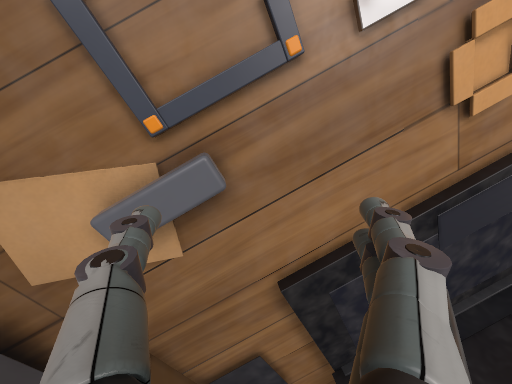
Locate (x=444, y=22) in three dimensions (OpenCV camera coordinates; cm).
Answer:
(26.4, -23.7, 25.9)

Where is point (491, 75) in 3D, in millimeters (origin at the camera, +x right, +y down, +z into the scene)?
(381, -189, 300)

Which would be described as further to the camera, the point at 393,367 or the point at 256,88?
the point at 256,88

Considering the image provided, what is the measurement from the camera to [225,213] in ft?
0.985

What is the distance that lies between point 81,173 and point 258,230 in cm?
26.0

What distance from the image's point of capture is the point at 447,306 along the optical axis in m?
0.049

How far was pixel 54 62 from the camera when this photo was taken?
0.197m

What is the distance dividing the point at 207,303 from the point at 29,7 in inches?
17.90

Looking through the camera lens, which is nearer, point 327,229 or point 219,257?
point 219,257

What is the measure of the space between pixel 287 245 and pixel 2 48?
43.0cm

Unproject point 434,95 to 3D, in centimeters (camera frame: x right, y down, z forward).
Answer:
(28.6, -15.4, 29.7)

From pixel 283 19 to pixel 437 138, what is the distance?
328mm

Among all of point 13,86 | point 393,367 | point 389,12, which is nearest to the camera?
point 393,367

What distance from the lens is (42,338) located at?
0.318 meters

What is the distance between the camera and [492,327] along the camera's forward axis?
1.440 feet

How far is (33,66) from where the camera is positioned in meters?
0.195

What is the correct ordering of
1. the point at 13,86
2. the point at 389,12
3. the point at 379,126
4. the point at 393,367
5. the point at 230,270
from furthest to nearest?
the point at 230,270, the point at 379,126, the point at 389,12, the point at 13,86, the point at 393,367

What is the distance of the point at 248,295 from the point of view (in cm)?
37.7

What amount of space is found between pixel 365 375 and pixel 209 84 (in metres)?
0.261

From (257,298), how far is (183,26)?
45.1cm

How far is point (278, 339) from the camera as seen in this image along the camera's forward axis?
1.478ft

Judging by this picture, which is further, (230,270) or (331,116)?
(230,270)

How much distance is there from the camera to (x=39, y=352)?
32.8 cm
